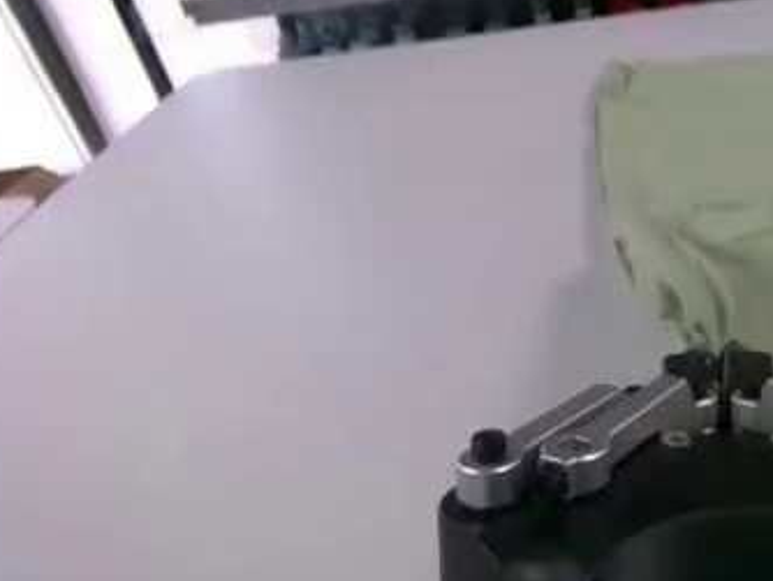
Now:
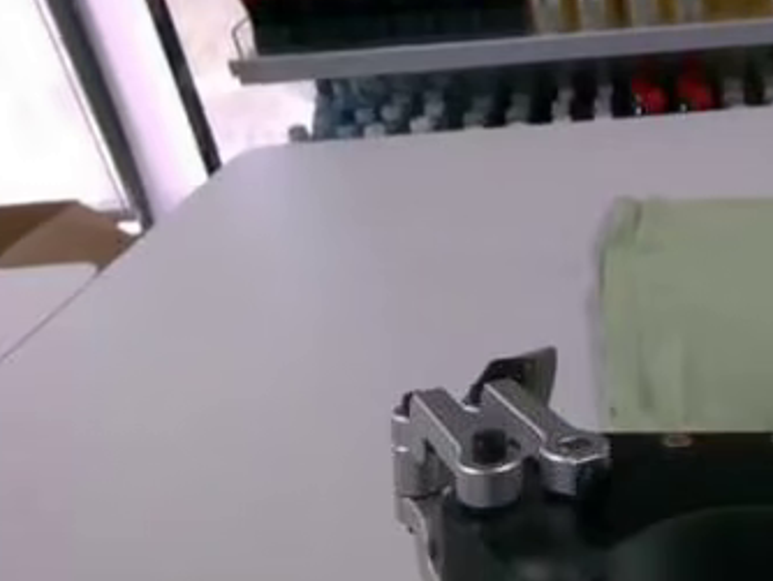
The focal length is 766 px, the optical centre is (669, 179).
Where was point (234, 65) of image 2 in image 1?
[187, 4]
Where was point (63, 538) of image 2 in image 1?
[19, 480]
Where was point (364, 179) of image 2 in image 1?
[333, 95]
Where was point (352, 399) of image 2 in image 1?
[337, 315]
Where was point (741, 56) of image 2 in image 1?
out of view
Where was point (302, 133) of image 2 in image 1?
[267, 73]
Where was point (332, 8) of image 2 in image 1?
out of view
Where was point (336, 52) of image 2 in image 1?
out of view
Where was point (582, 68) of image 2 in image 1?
out of view
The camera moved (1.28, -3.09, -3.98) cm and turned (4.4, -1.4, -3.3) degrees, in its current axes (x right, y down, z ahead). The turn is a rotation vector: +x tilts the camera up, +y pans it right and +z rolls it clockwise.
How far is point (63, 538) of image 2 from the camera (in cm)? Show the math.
Match in image 1: (19, 480)
Lens distortion: too large to triangulate
Depth by eye ~ 31.8 cm
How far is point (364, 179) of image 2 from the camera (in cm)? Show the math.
Match in image 1: (333, 95)
Lens distortion: small
Corrected for the turn = (333, 95) rotated by (-4.4, 1.4, 3.3) degrees = (361, 136)
Shift in y = 136 - 179 = -43 px
Pixels from centre = 136 - 179 = -43 px
Depth = (focal length * move down - pixels from centre * move ahead) / shift = (766 * (-3.09) - (-43) * (-3.98)) / (-43) = (-2366.94 - 171.14) / (-43) = -2538.08 / (-43) = 59.0 cm
